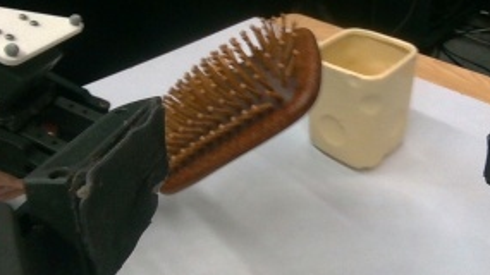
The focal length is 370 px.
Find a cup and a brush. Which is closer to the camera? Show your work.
Cup: at (358, 114), depth ≈ 32.0 cm
Brush: at (257, 90), depth ≈ 19.3 cm
Compare the depths: 19.3 < 32.0
Closer to the camera: brush
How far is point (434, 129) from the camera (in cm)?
40.7
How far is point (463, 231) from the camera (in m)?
0.304
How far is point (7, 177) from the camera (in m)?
0.246
